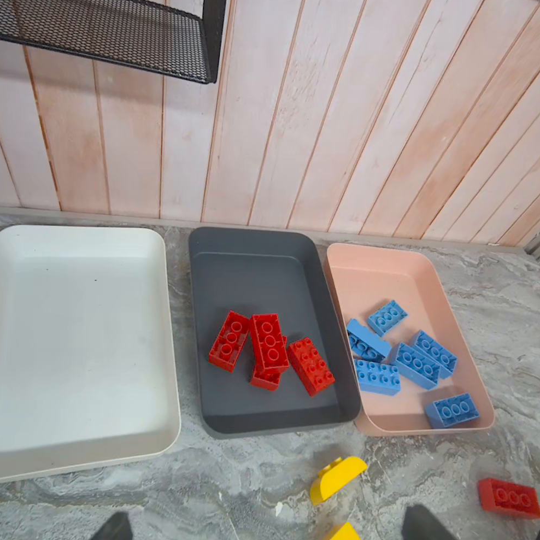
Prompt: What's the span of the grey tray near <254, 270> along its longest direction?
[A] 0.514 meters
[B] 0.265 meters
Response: B

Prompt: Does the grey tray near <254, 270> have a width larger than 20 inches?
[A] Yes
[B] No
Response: B

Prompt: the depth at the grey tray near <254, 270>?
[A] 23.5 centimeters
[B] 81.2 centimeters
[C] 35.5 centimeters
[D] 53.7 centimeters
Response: D

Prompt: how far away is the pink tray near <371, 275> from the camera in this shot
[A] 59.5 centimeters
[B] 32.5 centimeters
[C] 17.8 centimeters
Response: A

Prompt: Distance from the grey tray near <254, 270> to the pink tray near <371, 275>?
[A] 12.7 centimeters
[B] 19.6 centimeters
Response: B

